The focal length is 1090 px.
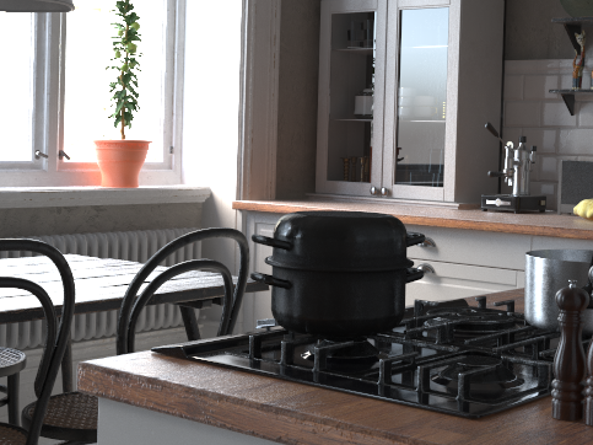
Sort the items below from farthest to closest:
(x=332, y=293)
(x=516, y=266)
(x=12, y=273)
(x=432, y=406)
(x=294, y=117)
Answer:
1. (x=294, y=117)
2. (x=516, y=266)
3. (x=12, y=273)
4. (x=332, y=293)
5. (x=432, y=406)

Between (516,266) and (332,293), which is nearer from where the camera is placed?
(332,293)

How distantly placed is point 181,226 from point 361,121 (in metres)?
0.93

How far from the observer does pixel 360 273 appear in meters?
1.31

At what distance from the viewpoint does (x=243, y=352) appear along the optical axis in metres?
1.40

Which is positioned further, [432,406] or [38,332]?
[38,332]

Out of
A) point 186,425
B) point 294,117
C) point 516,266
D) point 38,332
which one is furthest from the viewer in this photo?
point 294,117

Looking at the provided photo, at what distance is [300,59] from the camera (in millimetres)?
5089

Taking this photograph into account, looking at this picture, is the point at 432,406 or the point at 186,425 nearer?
the point at 432,406

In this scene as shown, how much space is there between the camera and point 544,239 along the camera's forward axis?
12.4 ft

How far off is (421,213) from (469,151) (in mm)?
533

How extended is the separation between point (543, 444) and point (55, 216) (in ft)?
12.1

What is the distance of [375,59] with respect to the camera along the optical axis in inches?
191

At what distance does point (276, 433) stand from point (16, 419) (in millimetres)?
2432

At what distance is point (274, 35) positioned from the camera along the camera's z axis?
16.1 feet

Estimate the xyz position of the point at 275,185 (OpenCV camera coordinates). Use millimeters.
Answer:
(-92, -173, 5031)

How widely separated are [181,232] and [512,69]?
1.62 meters

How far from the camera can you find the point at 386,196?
15.9 feet

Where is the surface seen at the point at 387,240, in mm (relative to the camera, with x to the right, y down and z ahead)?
(111, 22, 1329)

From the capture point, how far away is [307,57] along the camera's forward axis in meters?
5.12

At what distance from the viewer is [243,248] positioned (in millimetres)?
2715

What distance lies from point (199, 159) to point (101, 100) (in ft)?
14.3

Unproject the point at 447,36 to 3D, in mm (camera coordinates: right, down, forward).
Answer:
(643, -796, 4590)
